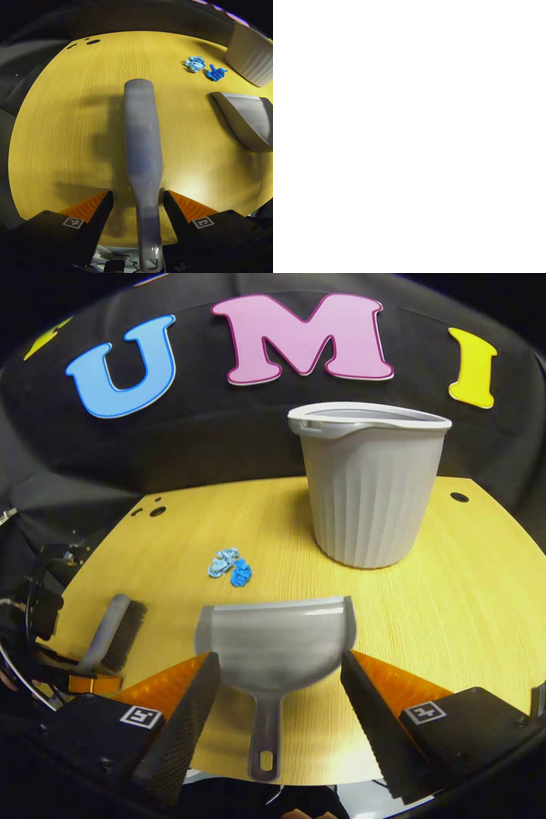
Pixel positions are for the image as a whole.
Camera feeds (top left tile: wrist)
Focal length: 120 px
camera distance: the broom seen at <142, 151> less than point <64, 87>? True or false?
true
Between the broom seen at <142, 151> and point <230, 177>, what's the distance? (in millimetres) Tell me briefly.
About 153 mm, straight-line.
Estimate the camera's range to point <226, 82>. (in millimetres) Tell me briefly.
About 198 mm from the camera.
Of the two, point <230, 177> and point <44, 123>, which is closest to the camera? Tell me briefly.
Going with point <230, 177>.
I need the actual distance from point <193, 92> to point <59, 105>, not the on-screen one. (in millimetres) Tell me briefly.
Approximately 236 mm.
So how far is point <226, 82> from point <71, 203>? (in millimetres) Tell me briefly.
Somewhere around 398 mm.
